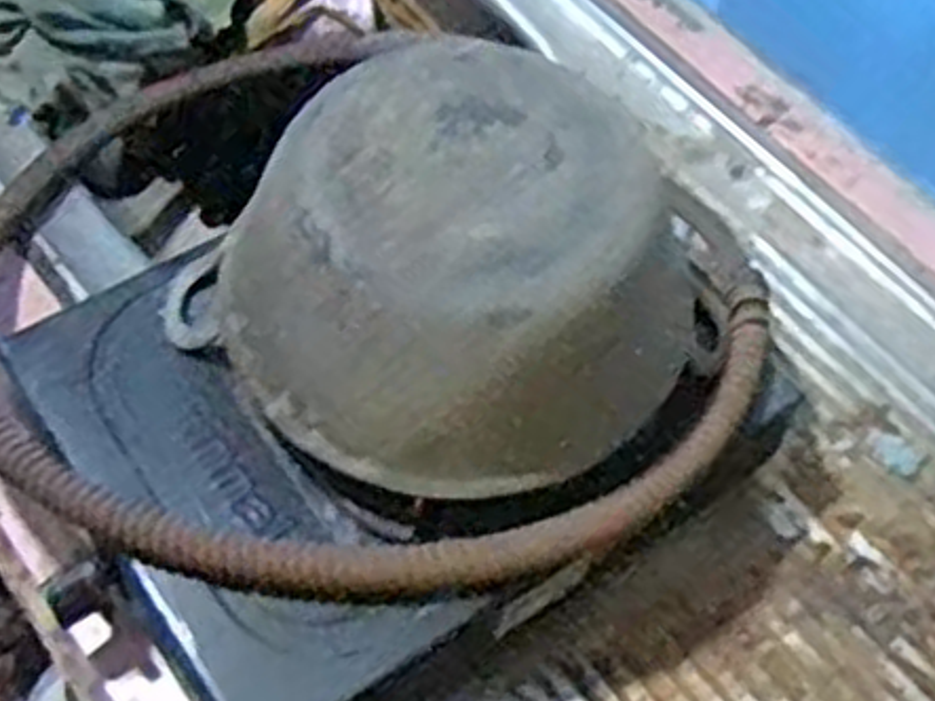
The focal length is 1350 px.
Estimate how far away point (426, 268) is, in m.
0.611
